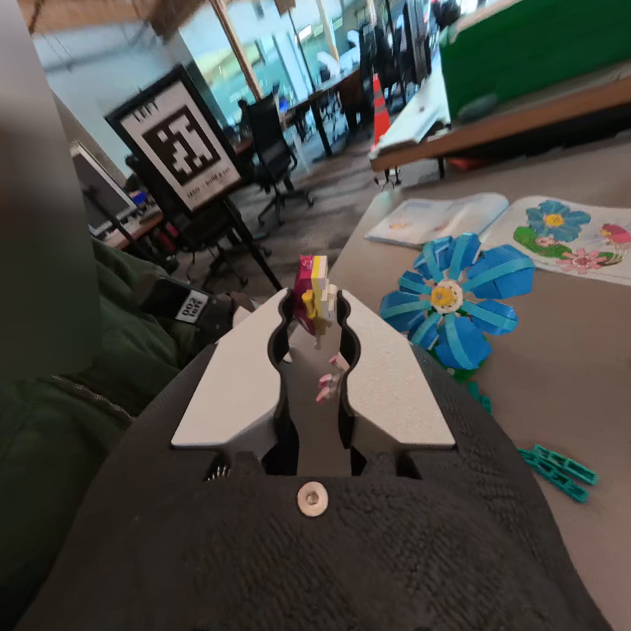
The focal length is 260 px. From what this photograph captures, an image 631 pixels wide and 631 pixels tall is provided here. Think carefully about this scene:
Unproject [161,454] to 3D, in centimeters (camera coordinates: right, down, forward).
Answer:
(-3.6, 3.2, 6.2)

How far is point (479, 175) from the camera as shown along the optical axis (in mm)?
500

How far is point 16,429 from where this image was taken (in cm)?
22.1

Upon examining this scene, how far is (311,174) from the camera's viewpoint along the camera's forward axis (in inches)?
149.48

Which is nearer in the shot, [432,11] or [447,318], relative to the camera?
[447,318]

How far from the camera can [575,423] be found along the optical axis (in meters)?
0.198

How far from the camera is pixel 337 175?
325.2 cm

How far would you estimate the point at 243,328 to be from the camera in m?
0.104

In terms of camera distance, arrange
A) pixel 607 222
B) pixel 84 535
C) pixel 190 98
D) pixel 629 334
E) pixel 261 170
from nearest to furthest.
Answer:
pixel 84 535
pixel 629 334
pixel 607 222
pixel 190 98
pixel 261 170

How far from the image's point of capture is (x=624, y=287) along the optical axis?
25.0cm

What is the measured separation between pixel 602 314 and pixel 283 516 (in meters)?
0.332

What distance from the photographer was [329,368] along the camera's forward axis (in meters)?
0.330

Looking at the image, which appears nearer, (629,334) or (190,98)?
(629,334)

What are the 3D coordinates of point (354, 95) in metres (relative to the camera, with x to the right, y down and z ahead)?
(0.546, -3.105, 3.741)

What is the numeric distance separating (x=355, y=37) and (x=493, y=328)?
5747mm

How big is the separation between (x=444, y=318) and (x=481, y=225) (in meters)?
0.234

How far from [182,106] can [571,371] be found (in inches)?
38.33

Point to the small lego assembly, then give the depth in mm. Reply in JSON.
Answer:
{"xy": [312, 300], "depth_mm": 129}
